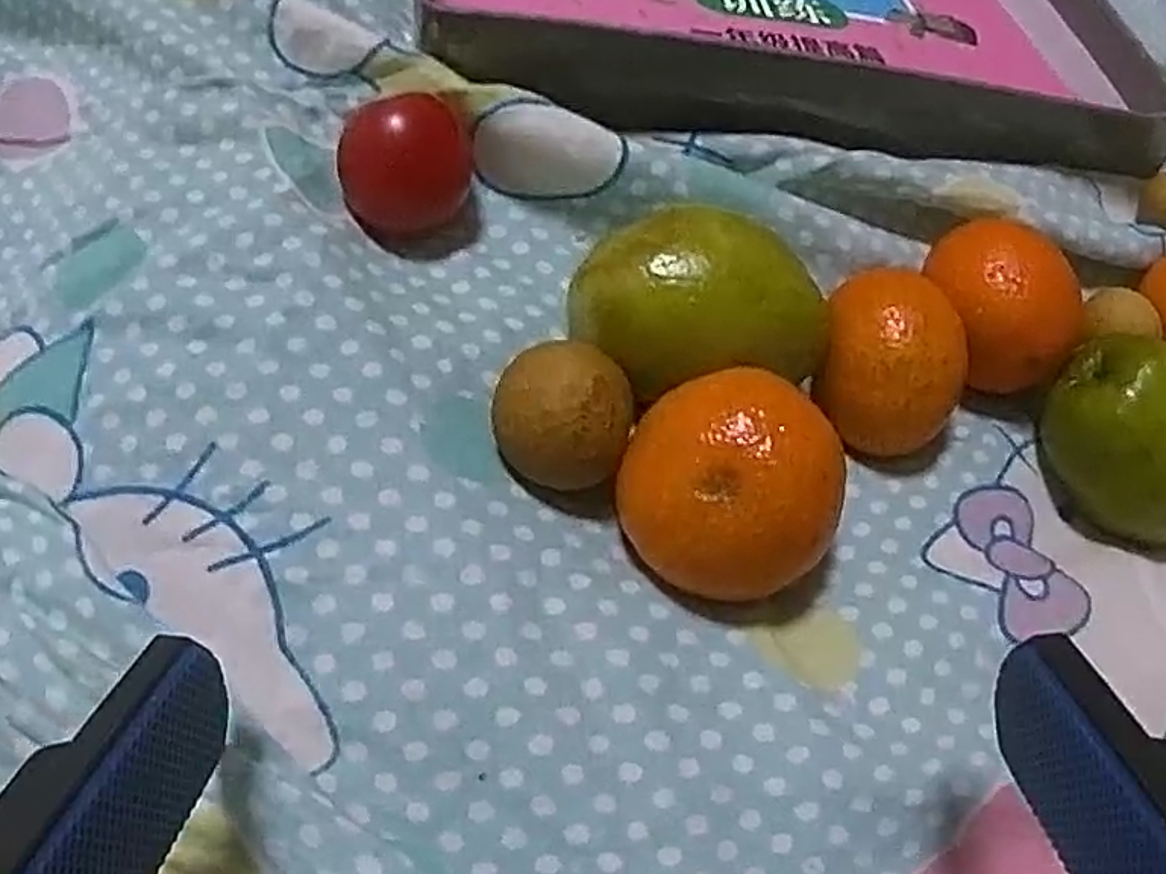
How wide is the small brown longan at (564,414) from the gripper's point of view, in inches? approx. 1 inch
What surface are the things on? Light blue polka-dot cloth with cartoons
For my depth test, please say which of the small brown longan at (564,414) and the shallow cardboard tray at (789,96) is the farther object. the shallow cardboard tray
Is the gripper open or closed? The gripper is open.
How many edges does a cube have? A cube has 12 edges.
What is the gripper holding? Nothing
